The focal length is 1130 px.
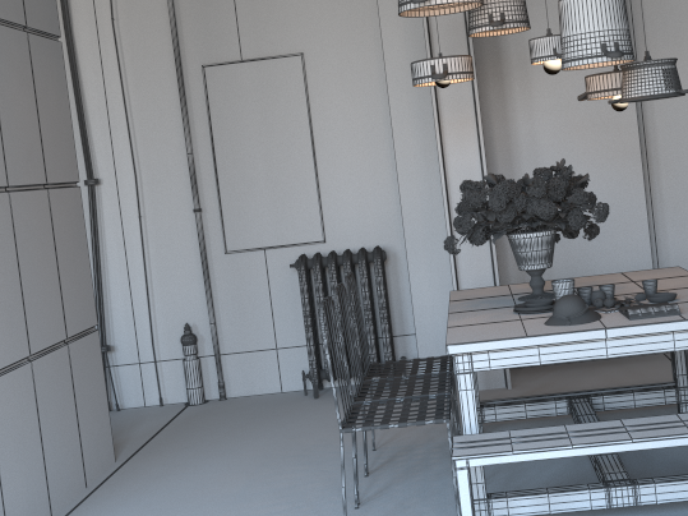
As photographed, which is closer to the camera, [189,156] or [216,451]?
[216,451]

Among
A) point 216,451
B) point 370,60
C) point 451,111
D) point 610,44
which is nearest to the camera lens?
point 610,44

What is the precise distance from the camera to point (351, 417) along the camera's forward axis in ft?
16.0

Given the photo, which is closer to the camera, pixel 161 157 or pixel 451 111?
pixel 451 111

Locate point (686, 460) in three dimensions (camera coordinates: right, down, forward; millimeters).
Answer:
(1581, 935, 5201)

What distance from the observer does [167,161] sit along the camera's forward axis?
8.03 metres

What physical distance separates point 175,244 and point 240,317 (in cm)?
69

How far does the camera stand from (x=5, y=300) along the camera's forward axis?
532 centimetres

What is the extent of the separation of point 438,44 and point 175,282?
8.36ft

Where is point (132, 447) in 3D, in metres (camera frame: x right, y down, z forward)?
(-1.27, 1.14, 6.93)

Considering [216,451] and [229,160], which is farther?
[229,160]

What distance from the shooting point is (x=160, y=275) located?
26.6ft

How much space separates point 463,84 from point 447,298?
1497mm

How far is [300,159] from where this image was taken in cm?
793

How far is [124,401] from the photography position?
823 cm

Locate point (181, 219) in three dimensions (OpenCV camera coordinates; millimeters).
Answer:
(-1144, -277, 8062)

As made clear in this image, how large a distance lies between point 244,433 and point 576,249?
100 inches

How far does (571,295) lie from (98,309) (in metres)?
4.44

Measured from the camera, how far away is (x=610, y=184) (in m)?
7.56

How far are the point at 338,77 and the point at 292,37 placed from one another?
16.7 inches

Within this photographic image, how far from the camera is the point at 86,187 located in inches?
319

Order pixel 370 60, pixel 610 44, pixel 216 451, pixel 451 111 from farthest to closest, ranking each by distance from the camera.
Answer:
pixel 370 60
pixel 451 111
pixel 216 451
pixel 610 44

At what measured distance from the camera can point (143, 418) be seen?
7.79m
